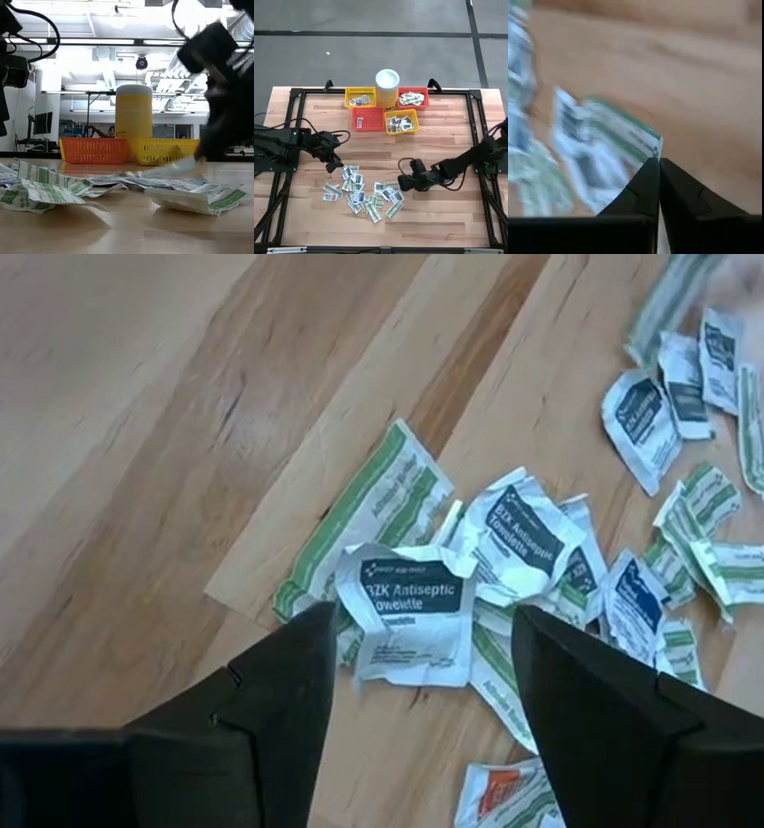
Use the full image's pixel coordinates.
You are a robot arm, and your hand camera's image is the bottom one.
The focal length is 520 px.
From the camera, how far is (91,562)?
0.13 m

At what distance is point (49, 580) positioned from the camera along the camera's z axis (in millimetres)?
126

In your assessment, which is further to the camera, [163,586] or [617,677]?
[163,586]

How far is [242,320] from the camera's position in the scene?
15.5cm

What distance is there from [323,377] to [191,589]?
0.258ft

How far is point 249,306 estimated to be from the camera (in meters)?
0.16

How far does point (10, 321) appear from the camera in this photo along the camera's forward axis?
126mm

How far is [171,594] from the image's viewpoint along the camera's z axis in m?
0.14

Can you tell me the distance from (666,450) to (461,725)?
0.17 m

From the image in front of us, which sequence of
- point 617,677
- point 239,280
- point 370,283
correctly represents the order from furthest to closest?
point 370,283, point 239,280, point 617,677

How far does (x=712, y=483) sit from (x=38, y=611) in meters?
0.30

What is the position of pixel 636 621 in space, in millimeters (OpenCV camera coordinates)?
(114, 36, 231)

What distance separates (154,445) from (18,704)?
0.237ft

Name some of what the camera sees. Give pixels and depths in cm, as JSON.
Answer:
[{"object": "white antiseptic sachet", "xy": [409, 599], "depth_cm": 17.1}]

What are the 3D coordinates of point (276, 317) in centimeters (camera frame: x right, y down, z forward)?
(-3.3, -7.0, 16.1)

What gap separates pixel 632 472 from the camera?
0.24 m

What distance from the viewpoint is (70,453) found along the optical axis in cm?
13.0

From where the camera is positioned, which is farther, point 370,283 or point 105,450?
point 370,283
